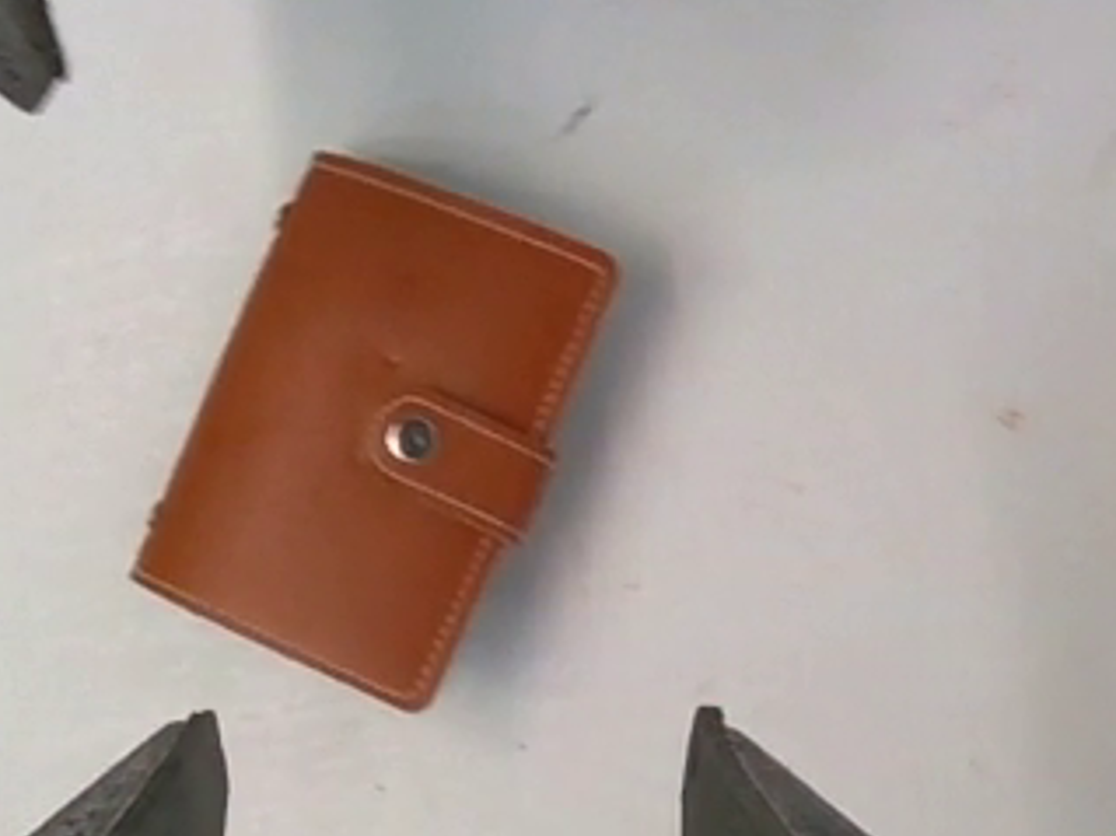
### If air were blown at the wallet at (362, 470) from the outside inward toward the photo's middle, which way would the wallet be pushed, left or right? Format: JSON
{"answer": "right"}

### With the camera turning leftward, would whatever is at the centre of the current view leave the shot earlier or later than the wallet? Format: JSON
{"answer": "earlier"}

